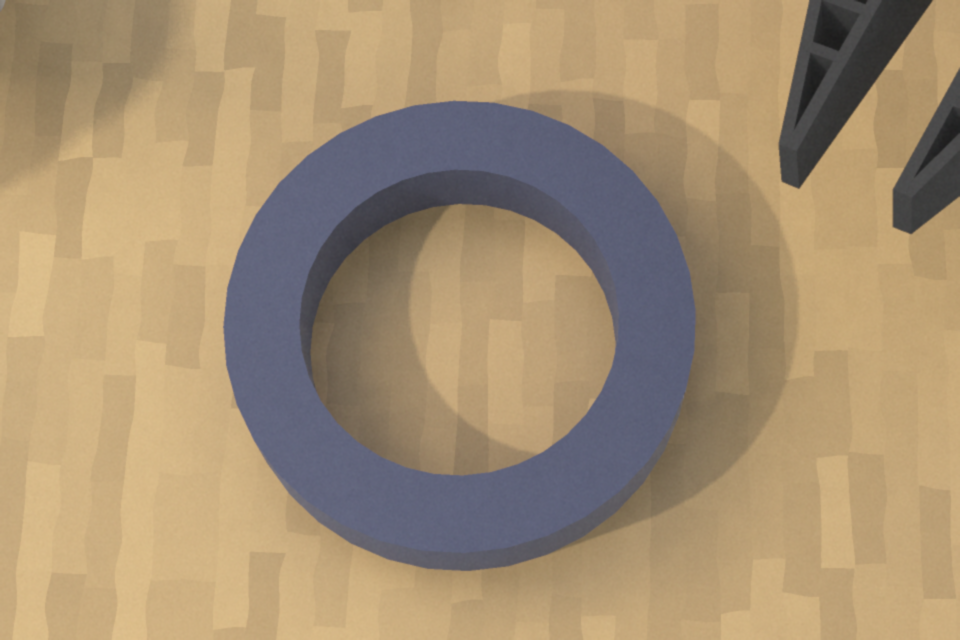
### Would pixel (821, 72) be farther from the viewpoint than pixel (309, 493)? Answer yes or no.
No.

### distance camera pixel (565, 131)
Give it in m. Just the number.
0.489

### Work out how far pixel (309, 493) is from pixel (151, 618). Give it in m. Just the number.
0.053

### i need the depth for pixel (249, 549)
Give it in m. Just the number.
0.485

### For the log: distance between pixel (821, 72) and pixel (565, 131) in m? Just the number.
0.115

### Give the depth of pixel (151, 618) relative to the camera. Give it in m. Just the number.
0.481

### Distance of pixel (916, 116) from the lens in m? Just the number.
0.513

